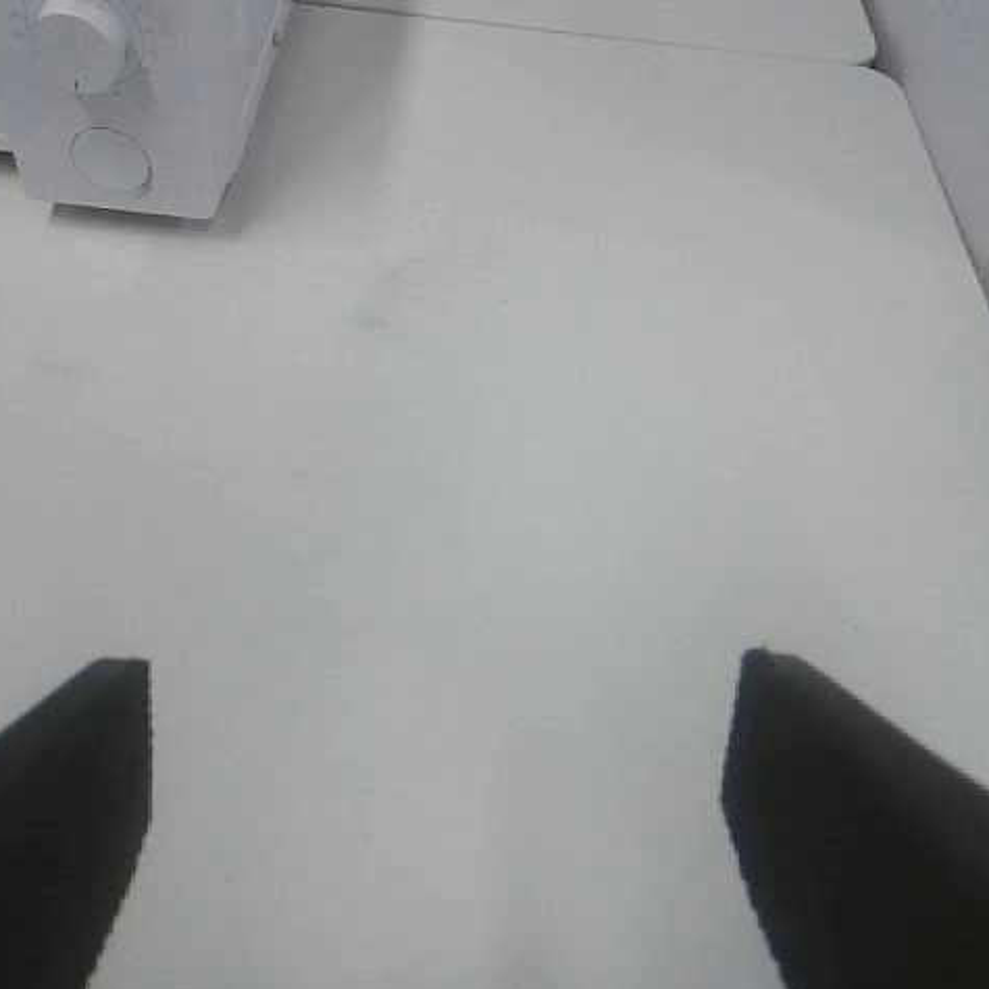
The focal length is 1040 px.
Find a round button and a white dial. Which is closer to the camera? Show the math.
Round button: pixel (111, 157), depth ≈ 48.3 cm
White dial: pixel (82, 36), depth ≈ 42.0 cm
Comparison: 42.0 < 48.3
Closer: white dial
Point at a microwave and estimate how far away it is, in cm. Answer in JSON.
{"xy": [119, 103], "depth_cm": 46.1}
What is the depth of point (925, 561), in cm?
43.4
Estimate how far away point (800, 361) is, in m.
0.50
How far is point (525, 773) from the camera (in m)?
0.36
